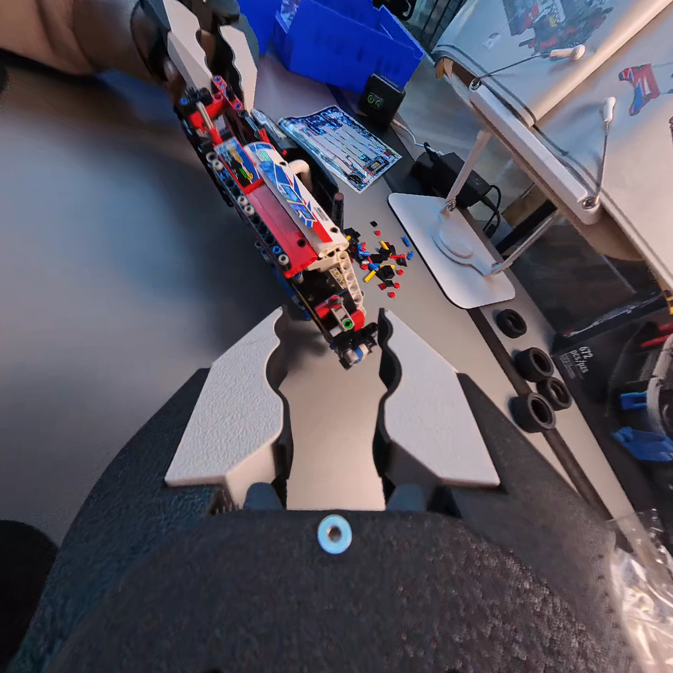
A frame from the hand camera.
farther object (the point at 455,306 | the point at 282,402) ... The point at 455,306.
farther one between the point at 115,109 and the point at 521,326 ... The point at 521,326.
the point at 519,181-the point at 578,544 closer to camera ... The point at 578,544.
